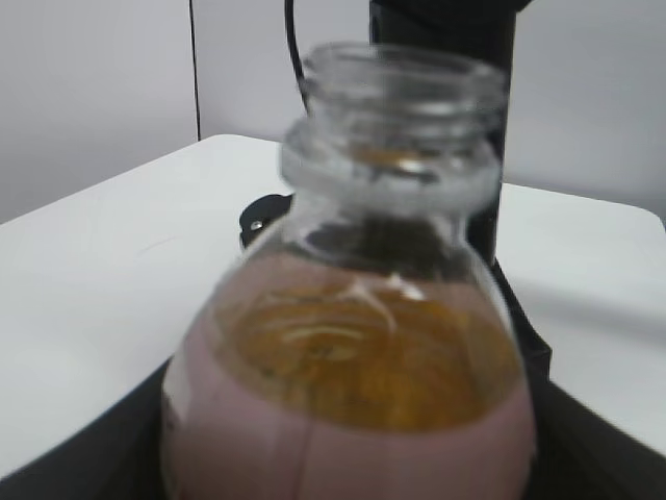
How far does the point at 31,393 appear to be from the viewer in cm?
29.2

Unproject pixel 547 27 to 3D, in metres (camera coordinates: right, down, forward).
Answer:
(0.244, -0.233, 0.586)

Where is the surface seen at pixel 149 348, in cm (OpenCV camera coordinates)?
(-11.9, 7.5, 33.3)

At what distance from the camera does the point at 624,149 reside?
0.605 meters

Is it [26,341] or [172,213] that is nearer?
[26,341]

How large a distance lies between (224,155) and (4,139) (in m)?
0.244

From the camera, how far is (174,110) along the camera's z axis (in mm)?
772

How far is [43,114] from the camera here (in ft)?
1.956

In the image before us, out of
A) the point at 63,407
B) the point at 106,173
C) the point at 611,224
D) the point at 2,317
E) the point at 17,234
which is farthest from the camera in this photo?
the point at 106,173

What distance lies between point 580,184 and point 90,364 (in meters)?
0.574

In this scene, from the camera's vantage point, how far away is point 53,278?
0.394 metres

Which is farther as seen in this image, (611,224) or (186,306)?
(611,224)

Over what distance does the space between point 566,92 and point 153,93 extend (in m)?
0.543

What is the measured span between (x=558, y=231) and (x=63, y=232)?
1.545 feet

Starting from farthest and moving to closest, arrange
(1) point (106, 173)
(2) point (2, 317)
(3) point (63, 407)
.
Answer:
(1) point (106, 173) > (2) point (2, 317) > (3) point (63, 407)

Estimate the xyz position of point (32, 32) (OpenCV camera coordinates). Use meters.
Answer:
(-0.325, -0.216, 0.559)

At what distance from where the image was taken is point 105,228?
471 millimetres

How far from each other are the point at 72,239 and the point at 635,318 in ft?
1.532

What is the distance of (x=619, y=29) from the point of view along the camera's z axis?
56.1 cm

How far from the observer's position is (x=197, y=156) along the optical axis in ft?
2.198

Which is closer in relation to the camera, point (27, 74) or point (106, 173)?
point (27, 74)

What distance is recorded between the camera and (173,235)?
46.9 cm

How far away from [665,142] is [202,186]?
0.527m
